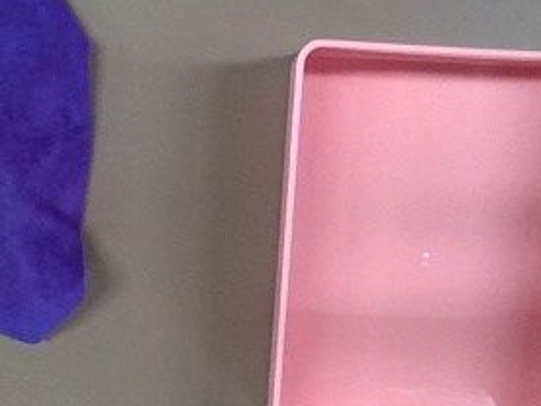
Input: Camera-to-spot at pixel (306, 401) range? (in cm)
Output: 61.2
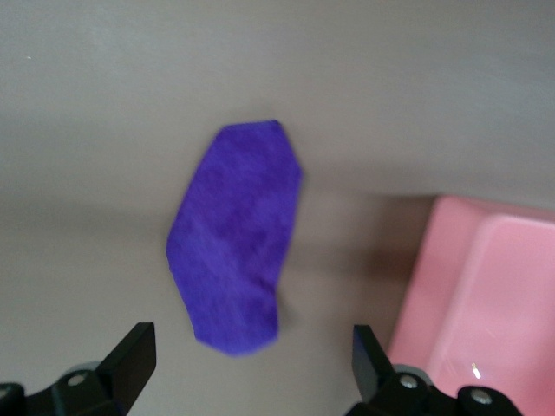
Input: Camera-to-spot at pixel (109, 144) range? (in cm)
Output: 33.3
